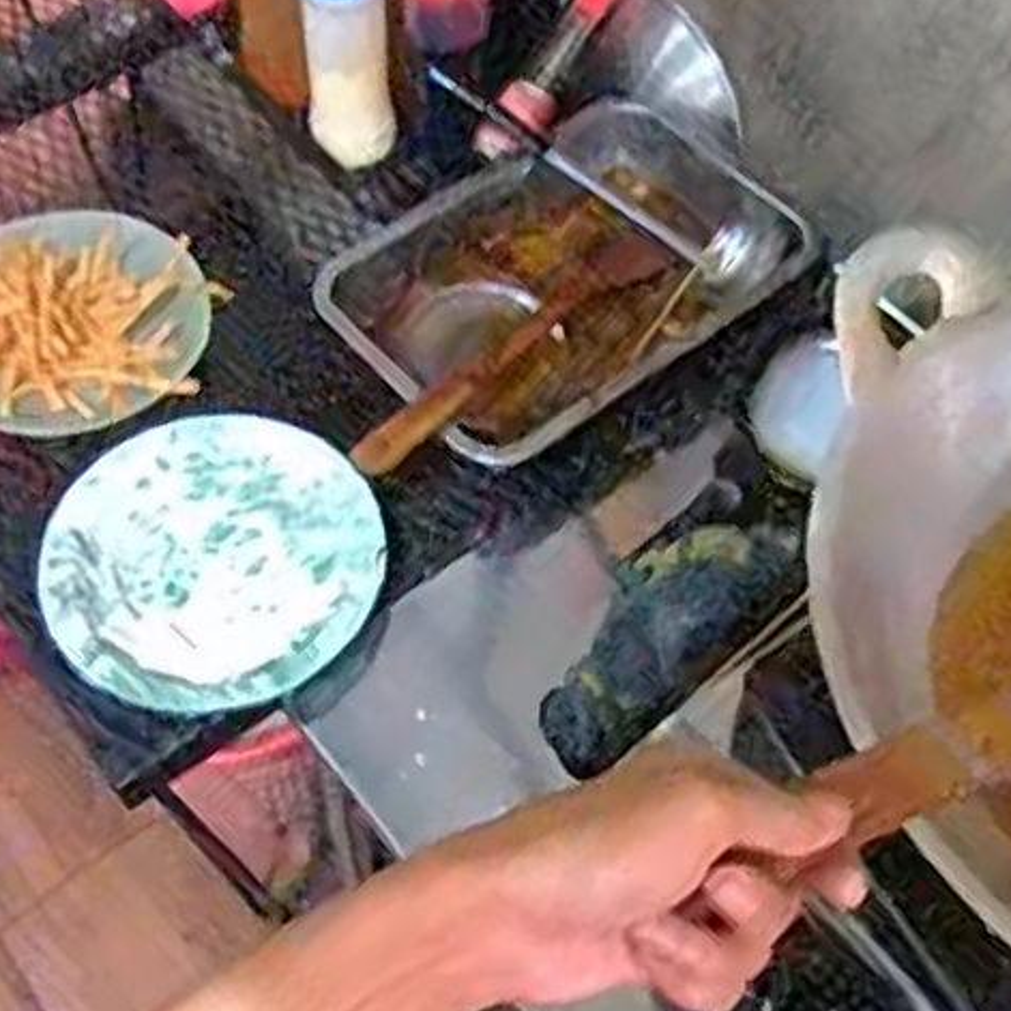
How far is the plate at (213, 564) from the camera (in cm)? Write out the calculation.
Edges: (38, 562), (388, 562)
Physical span ~ 22.6 cm
Apparent span = 388 - 38 = 350 px
Focal length ~ 1330 px
Distance = focal length * physical span / apparent span = 1330 * 22.6 / 350 = 85.9 cm
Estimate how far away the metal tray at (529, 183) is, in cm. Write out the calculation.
Edges: (387, 384), (724, 161)
Physical span ~ 29.4 cm
Apparent span = sqrt((724 - 387)**2 + (384 - 161)**2) = 404 px
Distance = focal length * physical span / apparent span = 1330 * 29.4 / 404 = 96.8 cm
